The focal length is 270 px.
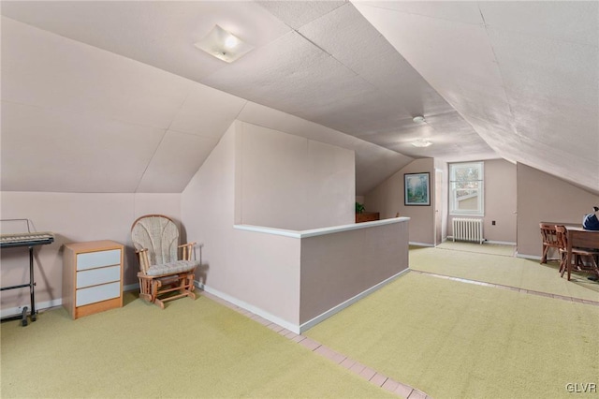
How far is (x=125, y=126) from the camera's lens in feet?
9.76

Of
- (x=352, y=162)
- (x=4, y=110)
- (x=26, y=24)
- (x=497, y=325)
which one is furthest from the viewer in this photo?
(x=352, y=162)

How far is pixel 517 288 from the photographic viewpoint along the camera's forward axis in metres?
3.98

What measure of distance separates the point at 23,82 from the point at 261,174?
2.43 meters

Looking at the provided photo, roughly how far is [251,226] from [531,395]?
284 centimetres

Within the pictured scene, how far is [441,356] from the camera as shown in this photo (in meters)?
2.32

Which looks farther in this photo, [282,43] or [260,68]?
[260,68]

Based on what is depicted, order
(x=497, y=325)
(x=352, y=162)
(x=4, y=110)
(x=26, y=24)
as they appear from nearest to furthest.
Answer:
1. (x=26, y=24)
2. (x=4, y=110)
3. (x=497, y=325)
4. (x=352, y=162)

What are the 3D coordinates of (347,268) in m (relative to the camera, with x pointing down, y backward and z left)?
(0.85, -3.33, -0.59)

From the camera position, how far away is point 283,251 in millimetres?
2840

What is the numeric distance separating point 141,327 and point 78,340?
523 mm

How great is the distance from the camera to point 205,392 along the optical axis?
6.22ft

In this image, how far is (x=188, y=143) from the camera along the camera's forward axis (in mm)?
3570

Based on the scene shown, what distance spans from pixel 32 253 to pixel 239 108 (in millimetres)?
2793

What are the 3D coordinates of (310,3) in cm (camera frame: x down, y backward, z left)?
(-118, -163, -6)

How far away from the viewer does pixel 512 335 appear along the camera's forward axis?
8.71 ft

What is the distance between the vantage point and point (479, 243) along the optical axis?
25.4 feet

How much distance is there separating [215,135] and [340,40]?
2167 mm

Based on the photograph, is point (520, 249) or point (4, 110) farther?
point (520, 249)

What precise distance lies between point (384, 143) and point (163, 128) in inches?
169

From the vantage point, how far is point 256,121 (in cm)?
371

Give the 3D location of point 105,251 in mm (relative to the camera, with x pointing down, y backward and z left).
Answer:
(612, -3189, 2288)

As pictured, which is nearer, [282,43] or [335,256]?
[282,43]
